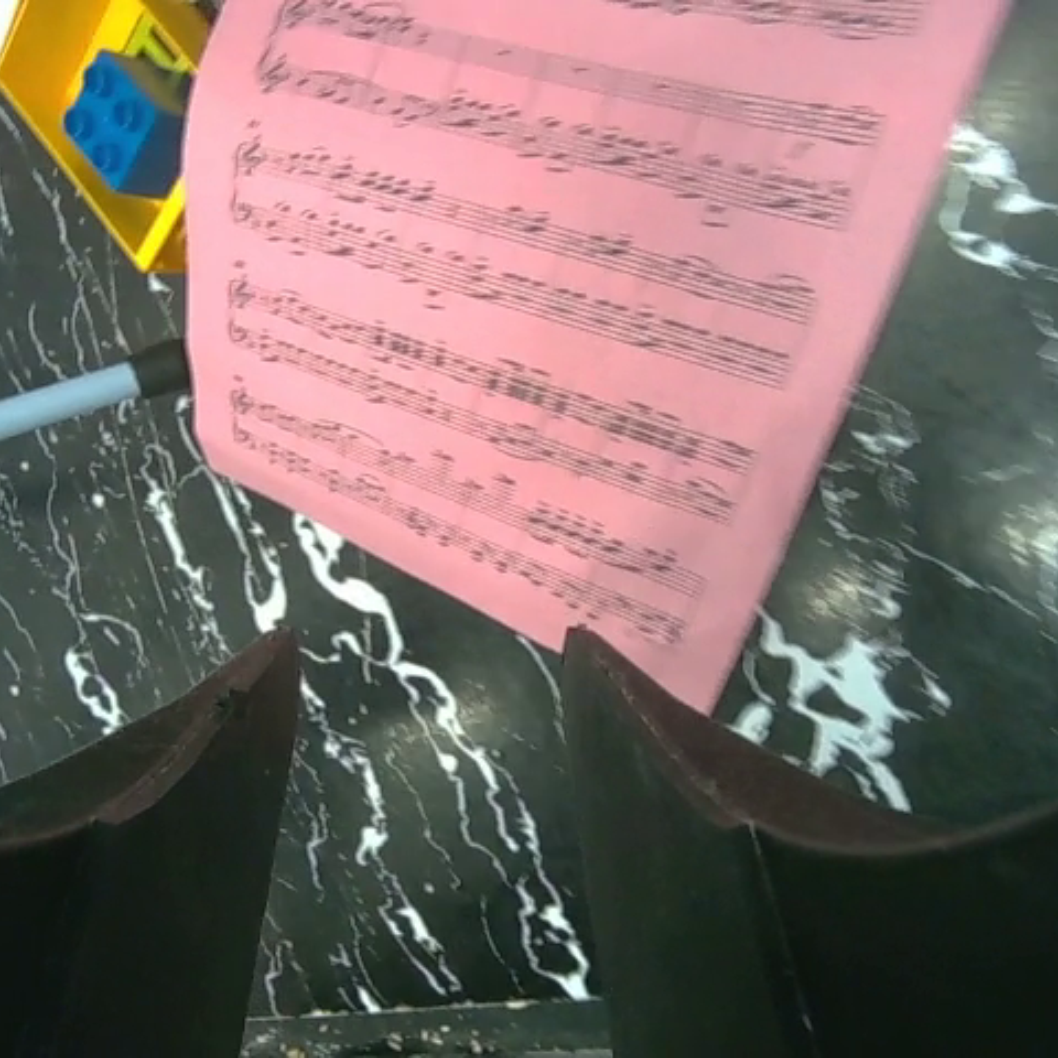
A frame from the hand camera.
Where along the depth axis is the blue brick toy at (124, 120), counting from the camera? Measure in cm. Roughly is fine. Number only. 27
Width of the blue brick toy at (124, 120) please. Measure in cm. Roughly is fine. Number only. 4
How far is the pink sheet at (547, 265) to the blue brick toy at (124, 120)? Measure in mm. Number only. 145
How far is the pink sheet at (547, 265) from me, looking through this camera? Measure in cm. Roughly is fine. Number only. 25
